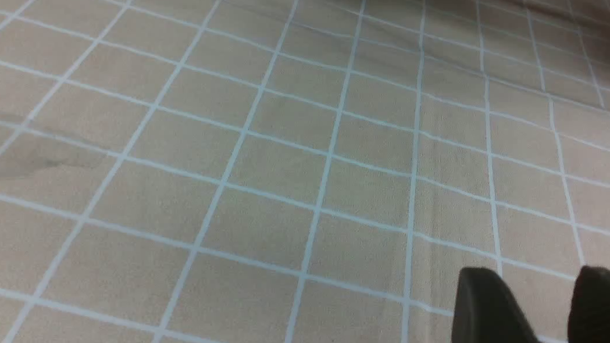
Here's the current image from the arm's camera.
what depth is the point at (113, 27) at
approx. 323 mm
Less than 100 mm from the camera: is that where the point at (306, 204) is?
no
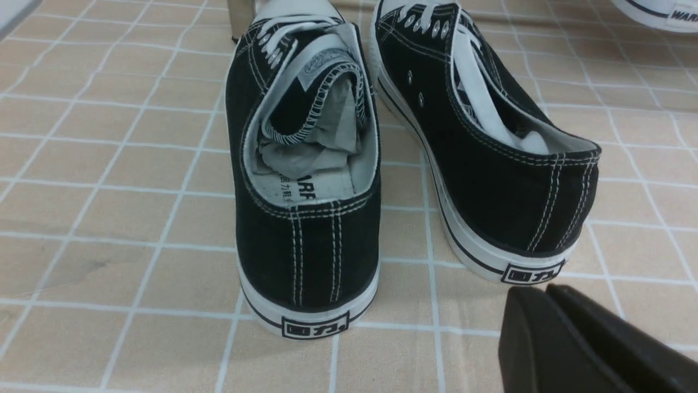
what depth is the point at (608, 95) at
approx. 392 mm
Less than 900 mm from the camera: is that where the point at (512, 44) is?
yes
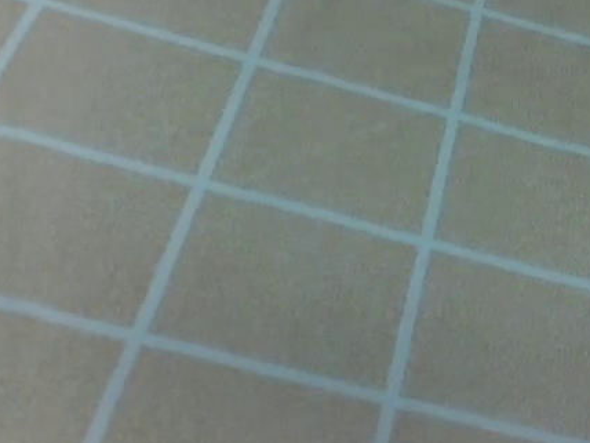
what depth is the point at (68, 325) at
approx. 237 mm
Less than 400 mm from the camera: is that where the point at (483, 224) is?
yes
